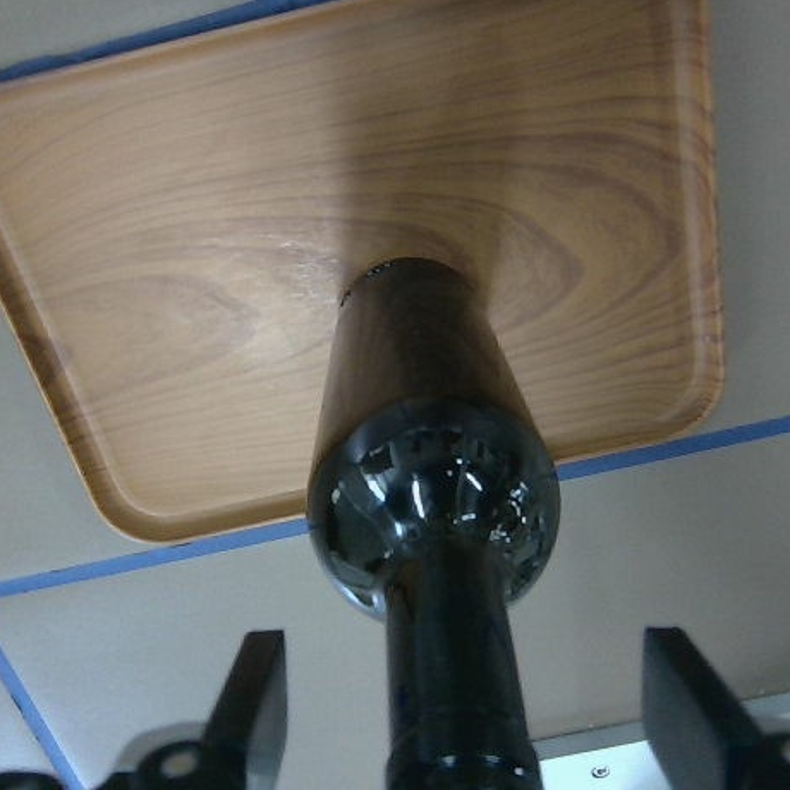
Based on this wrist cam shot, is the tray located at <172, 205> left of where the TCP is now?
yes

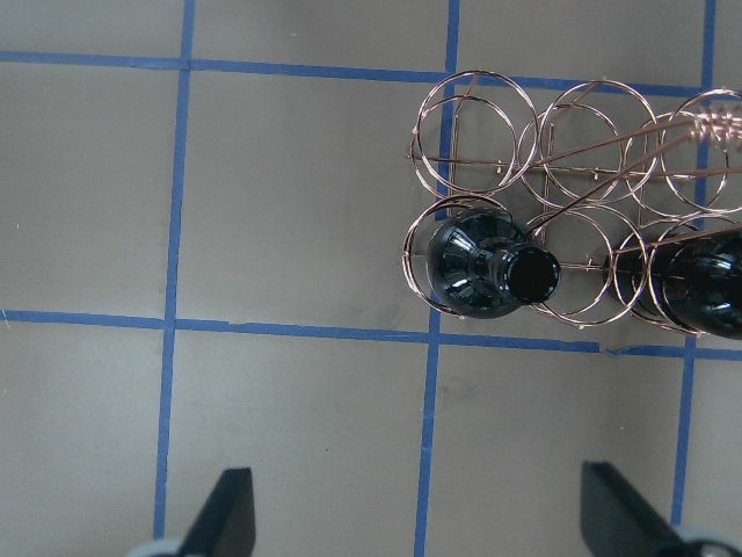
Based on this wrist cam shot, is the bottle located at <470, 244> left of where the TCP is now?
no

